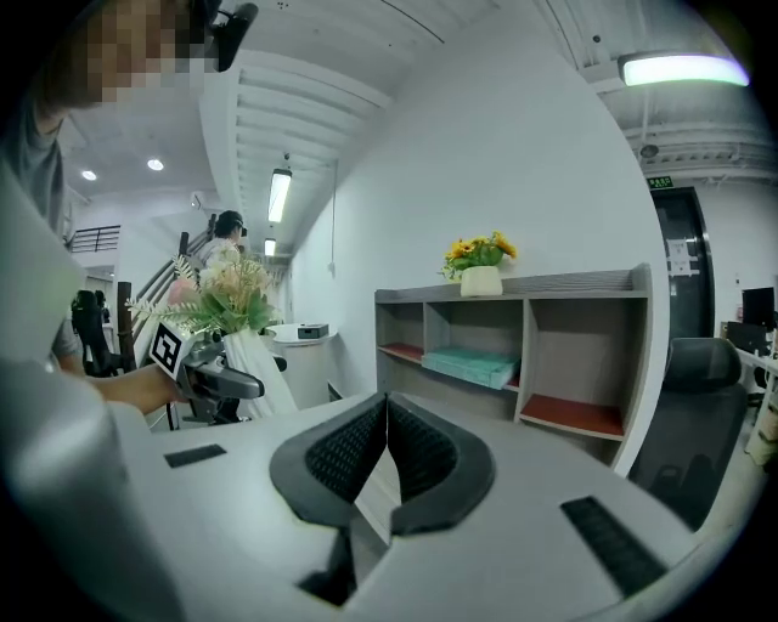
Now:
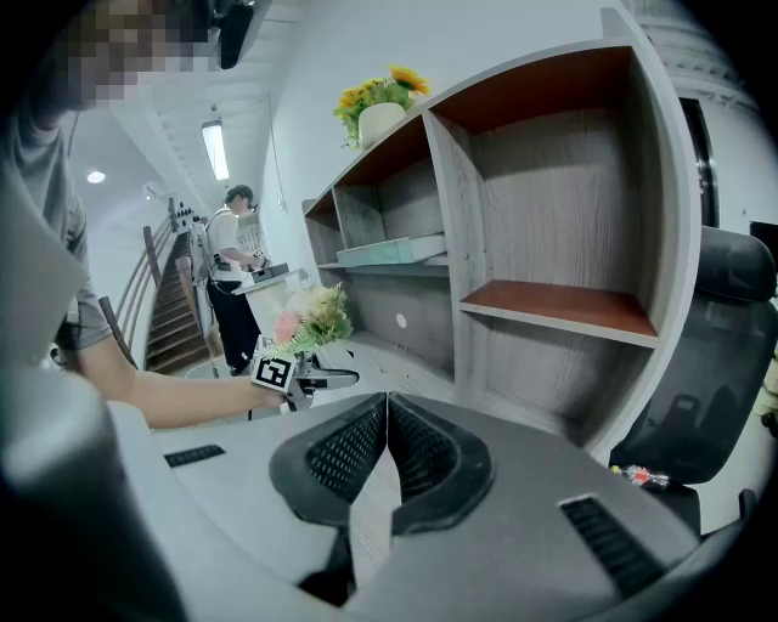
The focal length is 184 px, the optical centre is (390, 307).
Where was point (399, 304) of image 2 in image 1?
[449, 395]
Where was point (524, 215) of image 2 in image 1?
[560, 358]
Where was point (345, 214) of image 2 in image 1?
[429, 324]
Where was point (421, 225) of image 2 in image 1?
[486, 345]
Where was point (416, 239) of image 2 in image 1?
[502, 373]
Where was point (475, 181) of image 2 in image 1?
[536, 334]
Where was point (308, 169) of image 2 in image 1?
[374, 254]
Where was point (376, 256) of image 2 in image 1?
[468, 376]
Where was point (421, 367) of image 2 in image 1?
hidden
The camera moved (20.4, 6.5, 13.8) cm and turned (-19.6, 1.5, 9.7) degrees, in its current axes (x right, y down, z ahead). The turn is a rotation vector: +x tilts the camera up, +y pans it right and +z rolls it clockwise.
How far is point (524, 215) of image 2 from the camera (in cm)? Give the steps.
Same point in image 1: (560, 358)
Lens distortion: too large to triangulate
Depth by eye ≈ 22.0 cm
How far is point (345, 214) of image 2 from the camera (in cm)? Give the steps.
Same point in image 1: (429, 324)
Lens distortion: too large to triangulate
Depth by eye ≈ 40.6 cm
